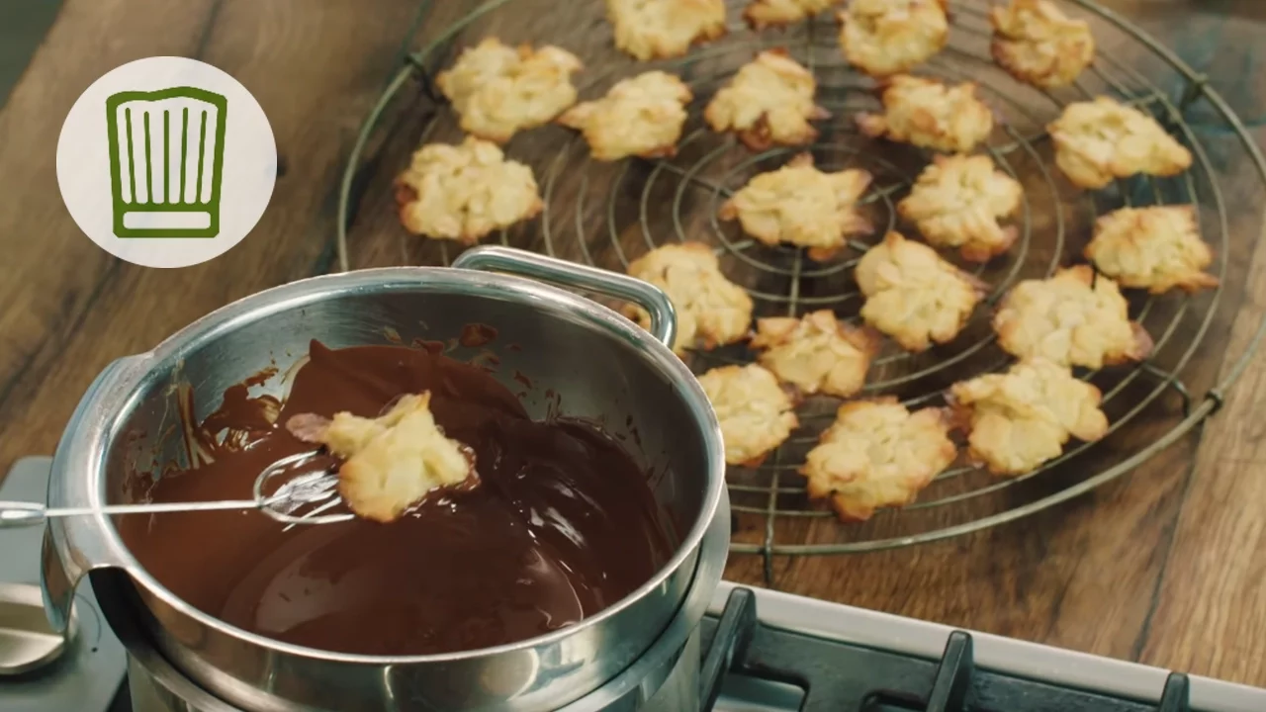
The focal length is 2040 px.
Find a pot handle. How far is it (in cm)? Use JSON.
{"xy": [82, 490], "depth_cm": 56.3}
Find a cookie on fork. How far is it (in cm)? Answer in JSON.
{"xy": [390, 458], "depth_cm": 63.1}
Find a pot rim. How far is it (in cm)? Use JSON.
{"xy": [406, 282], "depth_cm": 64.2}
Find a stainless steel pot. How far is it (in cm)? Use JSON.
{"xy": [372, 313], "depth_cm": 64.8}
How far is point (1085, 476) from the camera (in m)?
0.897
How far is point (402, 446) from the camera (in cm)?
63.2
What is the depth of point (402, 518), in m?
0.639
